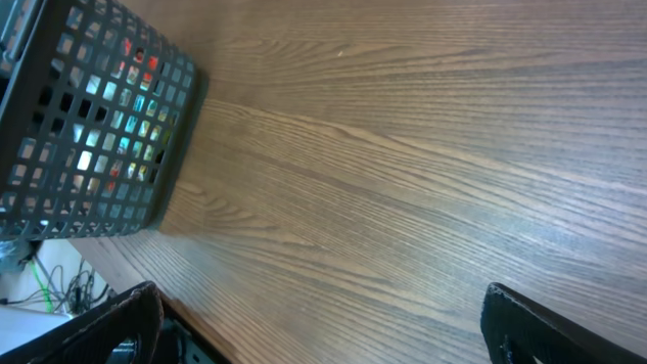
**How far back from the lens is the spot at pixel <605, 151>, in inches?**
It's about 11.7 inches away.

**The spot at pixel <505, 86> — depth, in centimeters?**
35.5 centimeters from the camera.

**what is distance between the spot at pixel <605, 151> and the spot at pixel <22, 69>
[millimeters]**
~633 millimeters

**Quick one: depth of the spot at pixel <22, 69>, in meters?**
Its depth is about 0.391 meters.

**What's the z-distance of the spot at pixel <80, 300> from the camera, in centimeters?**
241.2 centimeters, roughly.

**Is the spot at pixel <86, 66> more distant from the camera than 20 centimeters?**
yes

